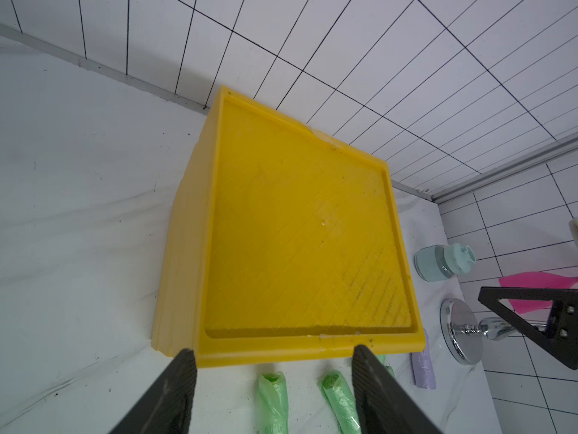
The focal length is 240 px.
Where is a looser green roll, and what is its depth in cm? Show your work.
Pixel: (272, 391)
Endpoints: (257, 402), (288, 402)
Span in pixels = 288 − 257 = 31 px
Real span ≈ 4.1 cm
Depth = focal length × real span / span in pixels = 240 × 4.1 / 31 = 31.7 cm
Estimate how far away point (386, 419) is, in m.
0.07
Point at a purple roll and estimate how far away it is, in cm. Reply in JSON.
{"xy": [423, 373], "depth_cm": 48.3}
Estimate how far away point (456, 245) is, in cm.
57.3
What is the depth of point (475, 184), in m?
0.76
